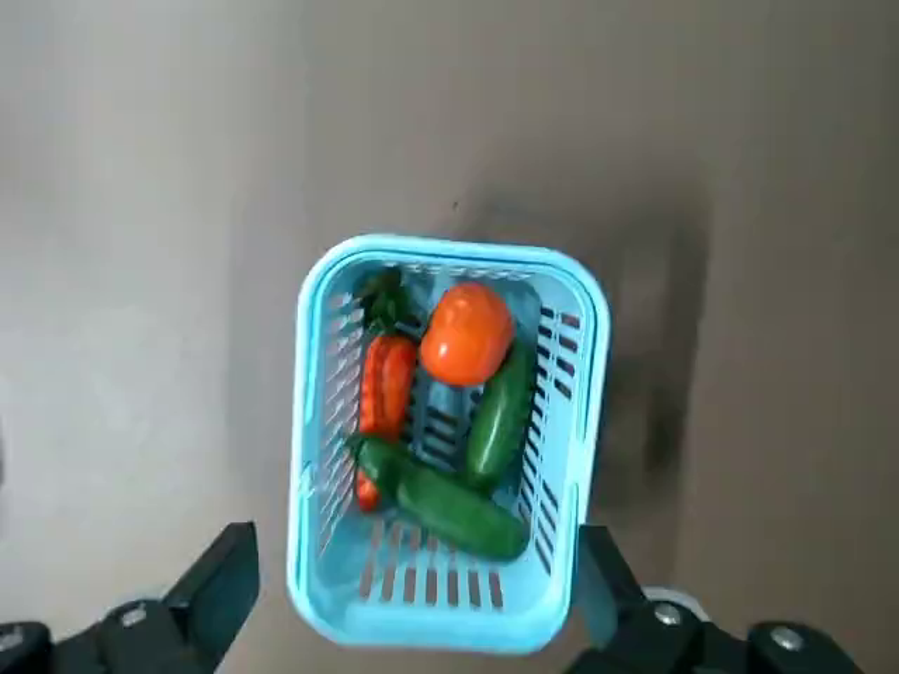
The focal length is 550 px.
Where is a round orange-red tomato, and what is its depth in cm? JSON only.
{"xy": [467, 333], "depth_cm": 41.9}
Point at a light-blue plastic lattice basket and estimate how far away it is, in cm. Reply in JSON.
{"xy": [318, 464], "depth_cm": 37.6}
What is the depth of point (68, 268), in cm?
48.5
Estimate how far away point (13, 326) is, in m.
0.491
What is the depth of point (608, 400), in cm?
51.5
